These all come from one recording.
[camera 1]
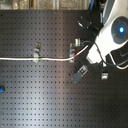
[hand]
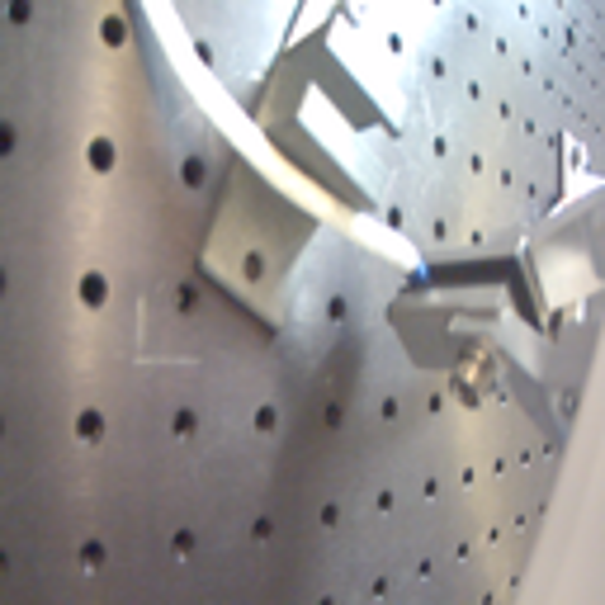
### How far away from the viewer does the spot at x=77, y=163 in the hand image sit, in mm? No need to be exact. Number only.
104

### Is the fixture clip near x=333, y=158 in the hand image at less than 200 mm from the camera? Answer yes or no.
yes

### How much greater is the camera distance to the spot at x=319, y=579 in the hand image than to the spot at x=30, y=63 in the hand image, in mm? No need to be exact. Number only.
50

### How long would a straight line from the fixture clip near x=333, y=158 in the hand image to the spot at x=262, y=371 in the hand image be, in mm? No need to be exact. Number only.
48

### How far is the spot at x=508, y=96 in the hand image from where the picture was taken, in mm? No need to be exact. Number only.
209

